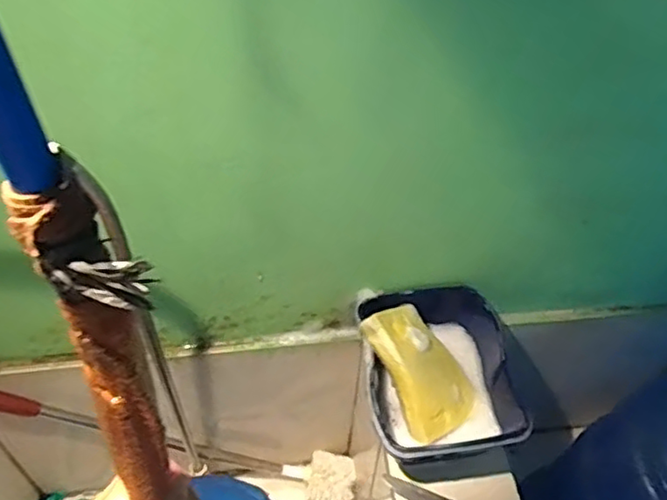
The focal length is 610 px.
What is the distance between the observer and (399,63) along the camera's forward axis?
610 millimetres

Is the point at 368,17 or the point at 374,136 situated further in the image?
the point at 374,136

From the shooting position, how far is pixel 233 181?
629 mm

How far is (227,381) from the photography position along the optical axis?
3.592ft

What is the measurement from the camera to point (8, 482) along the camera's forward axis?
3.106 ft

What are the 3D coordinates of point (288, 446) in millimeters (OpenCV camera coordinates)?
(-77, 333, 1051)

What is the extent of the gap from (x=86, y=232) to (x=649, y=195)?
659mm

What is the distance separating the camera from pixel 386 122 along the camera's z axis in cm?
65.0

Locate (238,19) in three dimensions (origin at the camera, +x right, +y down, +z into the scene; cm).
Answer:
(-7.6, -18.6, 50.1)

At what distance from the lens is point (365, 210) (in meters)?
0.71

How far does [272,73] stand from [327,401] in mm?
655

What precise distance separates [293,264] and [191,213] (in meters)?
0.14

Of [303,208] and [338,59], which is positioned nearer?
[338,59]

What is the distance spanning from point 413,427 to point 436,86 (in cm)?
36.7

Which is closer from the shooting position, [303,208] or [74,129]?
[74,129]

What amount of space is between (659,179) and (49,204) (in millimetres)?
674

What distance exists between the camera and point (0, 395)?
757mm

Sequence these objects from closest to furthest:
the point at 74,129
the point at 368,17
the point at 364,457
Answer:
1. the point at 74,129
2. the point at 368,17
3. the point at 364,457

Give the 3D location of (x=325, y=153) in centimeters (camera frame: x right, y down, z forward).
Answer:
(-0.8, -10.2, 65.0)

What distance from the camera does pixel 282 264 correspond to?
71.3cm

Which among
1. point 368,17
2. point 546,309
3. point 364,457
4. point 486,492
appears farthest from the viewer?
point 364,457

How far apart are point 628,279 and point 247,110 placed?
53.4 cm

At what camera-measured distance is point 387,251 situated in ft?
2.44
